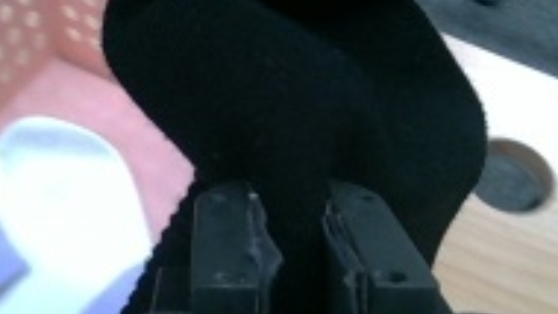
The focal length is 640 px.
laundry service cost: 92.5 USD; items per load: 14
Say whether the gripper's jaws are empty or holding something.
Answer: Holding something
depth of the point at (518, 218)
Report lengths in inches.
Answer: 13.4 inches.
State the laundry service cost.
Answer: 92.5 USD
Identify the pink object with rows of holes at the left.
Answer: It is a pink plastic basket.
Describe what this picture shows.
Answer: A gripper holds a piece of black fabric, possibly a sock, above a pink basket with holes and a light wooden surface.
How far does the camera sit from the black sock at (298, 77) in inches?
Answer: 4.4 inches.
